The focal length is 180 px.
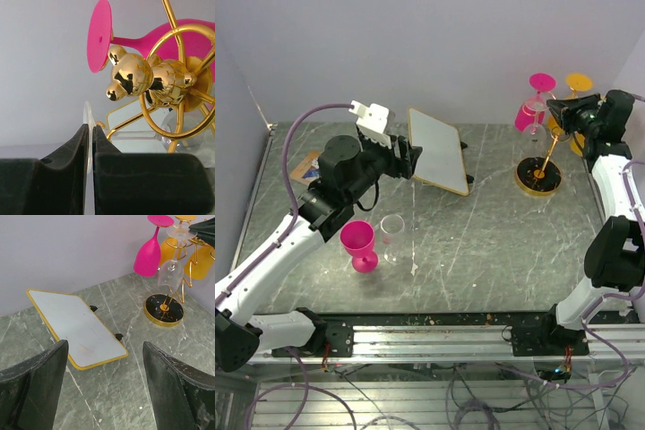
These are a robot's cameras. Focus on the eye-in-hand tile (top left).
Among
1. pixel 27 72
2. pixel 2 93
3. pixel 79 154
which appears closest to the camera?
pixel 79 154

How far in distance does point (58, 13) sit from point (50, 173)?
341 millimetres

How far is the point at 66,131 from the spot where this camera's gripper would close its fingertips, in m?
0.777

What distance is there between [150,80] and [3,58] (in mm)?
403

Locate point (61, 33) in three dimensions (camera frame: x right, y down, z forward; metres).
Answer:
(-0.093, -0.152, 0.353)

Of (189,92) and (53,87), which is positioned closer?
(189,92)

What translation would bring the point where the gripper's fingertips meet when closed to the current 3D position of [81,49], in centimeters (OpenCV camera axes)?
(-4.9, -15.0, 25.6)

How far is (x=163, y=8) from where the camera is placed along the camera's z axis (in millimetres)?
344

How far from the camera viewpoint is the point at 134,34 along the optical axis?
392 millimetres

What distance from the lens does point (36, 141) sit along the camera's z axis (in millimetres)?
939

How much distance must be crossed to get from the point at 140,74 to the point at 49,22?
30.6cm

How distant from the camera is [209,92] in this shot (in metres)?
0.097

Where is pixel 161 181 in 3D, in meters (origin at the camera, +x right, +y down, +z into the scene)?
(0.010, 0.013, 0.032)

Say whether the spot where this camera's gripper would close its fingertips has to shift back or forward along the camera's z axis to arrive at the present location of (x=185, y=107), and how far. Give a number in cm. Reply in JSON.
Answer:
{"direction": "back", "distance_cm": 4.0}

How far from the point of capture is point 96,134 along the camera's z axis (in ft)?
0.378

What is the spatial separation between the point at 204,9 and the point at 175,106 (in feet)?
1.156

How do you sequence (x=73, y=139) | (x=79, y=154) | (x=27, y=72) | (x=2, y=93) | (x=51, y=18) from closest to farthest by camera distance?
(x=79, y=154), (x=73, y=139), (x=51, y=18), (x=27, y=72), (x=2, y=93)

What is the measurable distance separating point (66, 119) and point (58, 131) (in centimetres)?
14.9

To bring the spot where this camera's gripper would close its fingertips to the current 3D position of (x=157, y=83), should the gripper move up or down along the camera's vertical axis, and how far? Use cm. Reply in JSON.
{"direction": "up", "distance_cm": 2.9}

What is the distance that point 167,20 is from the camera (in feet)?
1.213

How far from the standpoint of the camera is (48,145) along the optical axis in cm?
99.1

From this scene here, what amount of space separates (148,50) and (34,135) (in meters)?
0.790

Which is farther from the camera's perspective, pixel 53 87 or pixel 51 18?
pixel 53 87

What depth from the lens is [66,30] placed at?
0.349 meters

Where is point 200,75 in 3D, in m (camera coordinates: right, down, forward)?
(0.051, -0.017, 0.099)

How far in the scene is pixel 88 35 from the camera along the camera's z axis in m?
0.216
